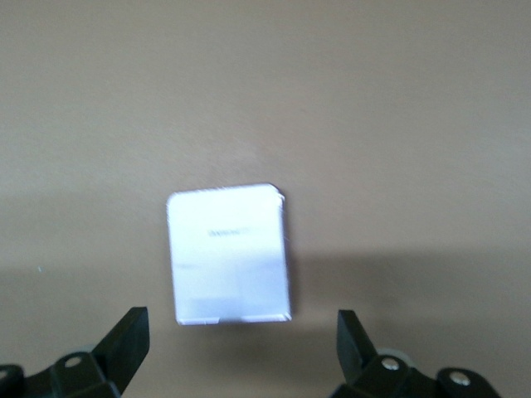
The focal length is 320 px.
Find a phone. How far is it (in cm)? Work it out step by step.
Pixel: (227, 240)
Endpoints: (224, 187), (232, 321)
Size in pixels = sqrt((232 - 224)**2 + (321 - 187)**2) = 134 px
Actual size ~ 8.3 cm
Distance from the camera = focal length * actual size / size in pixels = 320 * 8.3 / 134 = 19.8 cm
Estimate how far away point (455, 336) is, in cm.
20.3
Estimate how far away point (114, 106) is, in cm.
23.3
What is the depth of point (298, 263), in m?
0.214
